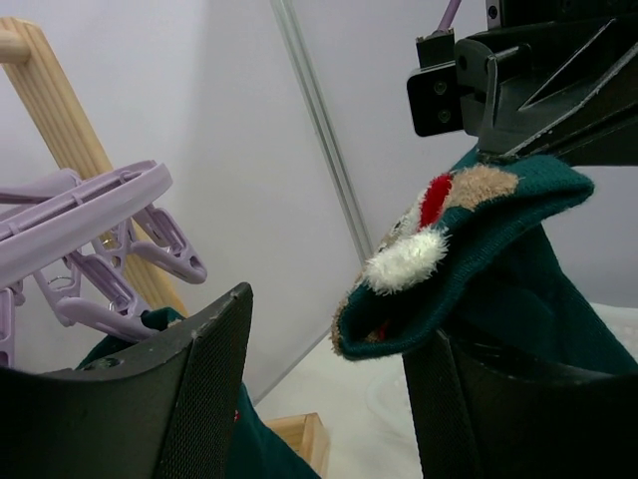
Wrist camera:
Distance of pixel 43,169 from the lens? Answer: 50.4 cm
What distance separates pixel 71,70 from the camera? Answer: 52.5 cm
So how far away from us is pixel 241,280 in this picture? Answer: 69.7 cm
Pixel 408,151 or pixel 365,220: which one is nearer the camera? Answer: pixel 408,151
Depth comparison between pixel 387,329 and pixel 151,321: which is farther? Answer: pixel 151,321
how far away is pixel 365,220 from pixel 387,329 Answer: 81.5 cm
